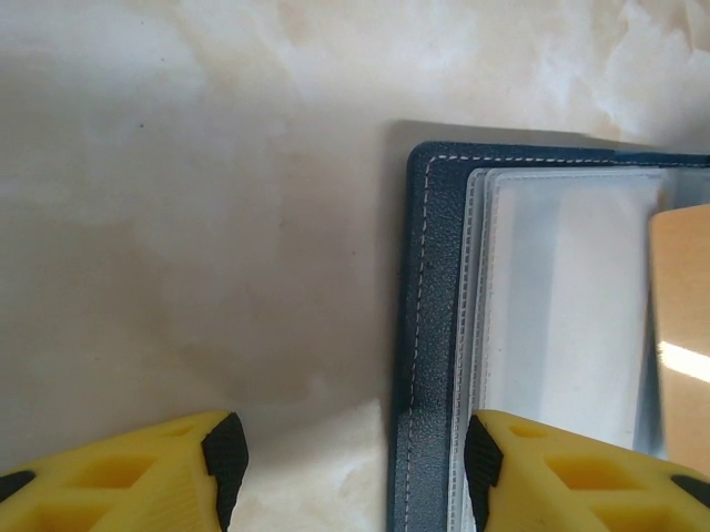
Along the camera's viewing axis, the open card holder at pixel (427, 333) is 10 centimetres out.
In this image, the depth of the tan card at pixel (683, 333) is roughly 13 centimetres.
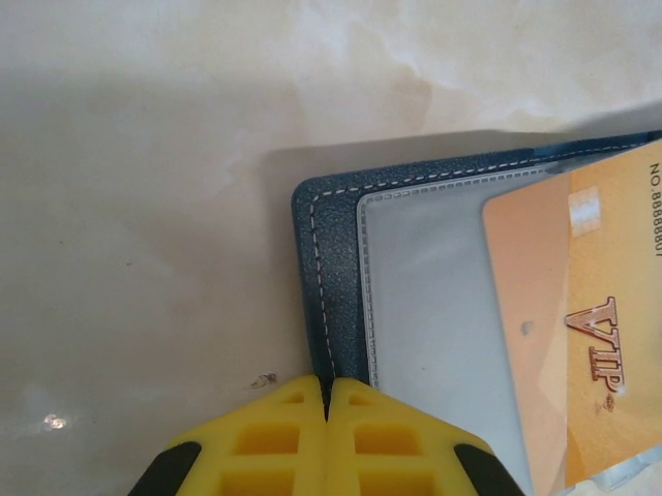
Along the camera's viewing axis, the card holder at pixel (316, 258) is 9 centimetres out.
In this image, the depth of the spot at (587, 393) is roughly 11 centimetres.
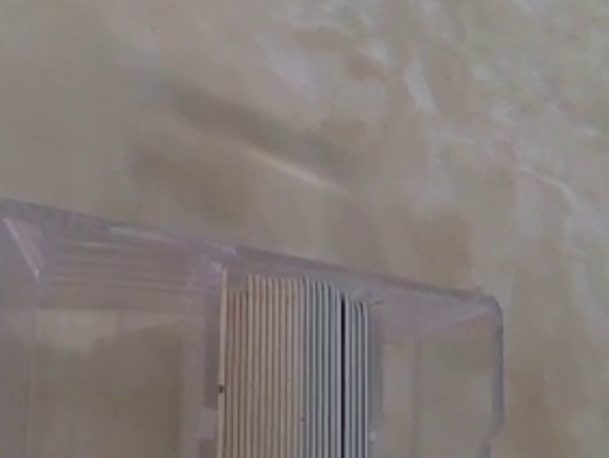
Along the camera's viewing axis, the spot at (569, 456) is 23 centimetres out.
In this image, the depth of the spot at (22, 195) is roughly 16 centimetres.
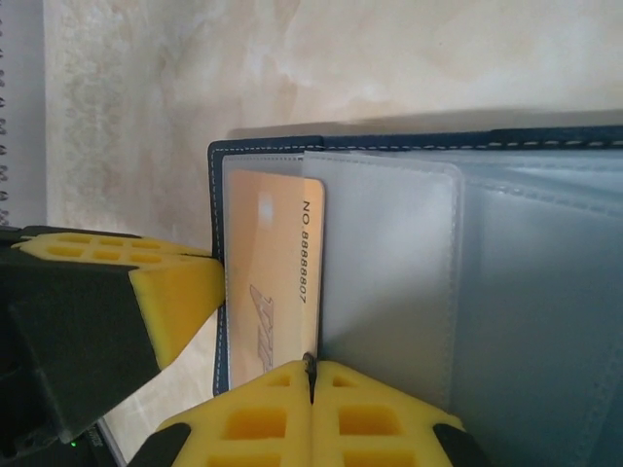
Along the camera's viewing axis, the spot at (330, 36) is 11 centimetres out.
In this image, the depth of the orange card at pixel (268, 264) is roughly 11 centimetres.
